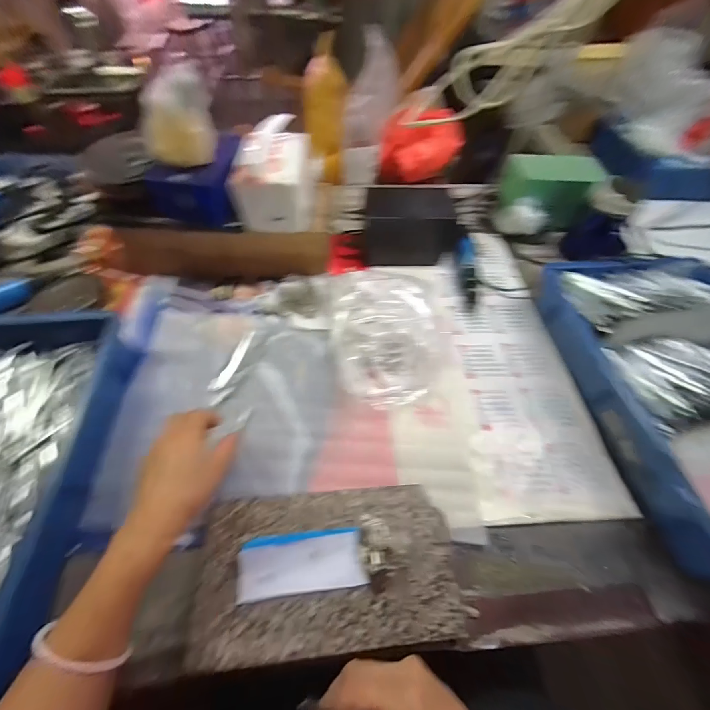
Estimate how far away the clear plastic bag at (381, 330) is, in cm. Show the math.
Opposite edges: (387, 271), (387, 407)
Physical size: about 19.4 cm
Size in pixels = 407 - 271 = 136 px
Focal length: about 320 px
Depth = focal length * physical size / size in pixels = 320 * 19.4 / 136 = 45.6 cm
